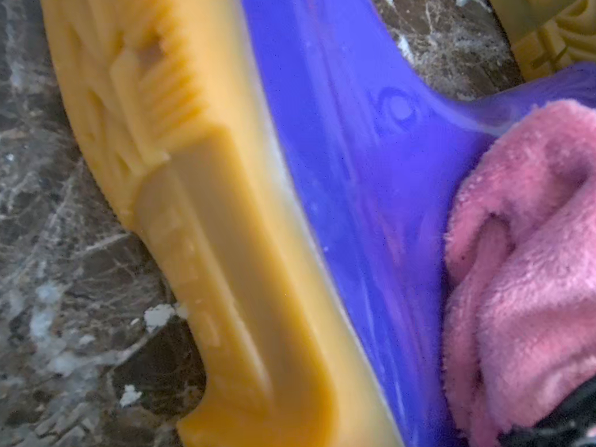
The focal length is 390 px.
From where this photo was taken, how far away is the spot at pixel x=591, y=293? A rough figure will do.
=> 11 centimetres
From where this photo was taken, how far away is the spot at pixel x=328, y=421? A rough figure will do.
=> 7 centimetres
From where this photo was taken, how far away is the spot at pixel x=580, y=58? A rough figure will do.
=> 25 centimetres
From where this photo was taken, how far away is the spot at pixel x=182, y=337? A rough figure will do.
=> 12 centimetres
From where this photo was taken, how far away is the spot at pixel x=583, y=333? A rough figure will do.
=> 10 centimetres
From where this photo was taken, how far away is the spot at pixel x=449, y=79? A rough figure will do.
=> 23 centimetres
